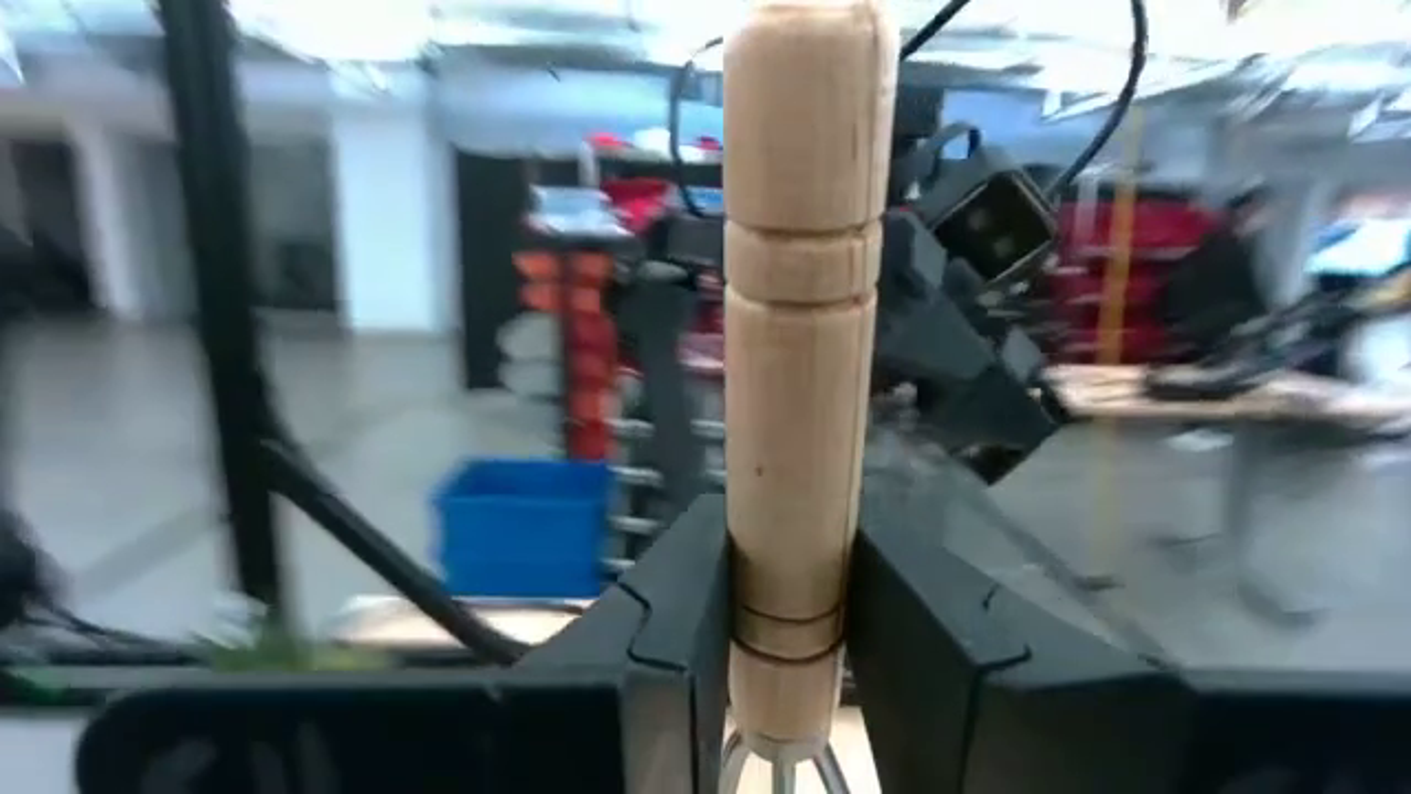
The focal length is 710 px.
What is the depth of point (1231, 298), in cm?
361.1
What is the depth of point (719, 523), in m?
0.092
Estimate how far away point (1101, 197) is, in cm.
445.0
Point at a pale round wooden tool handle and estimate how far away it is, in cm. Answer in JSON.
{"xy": [810, 54], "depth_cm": 6.4}
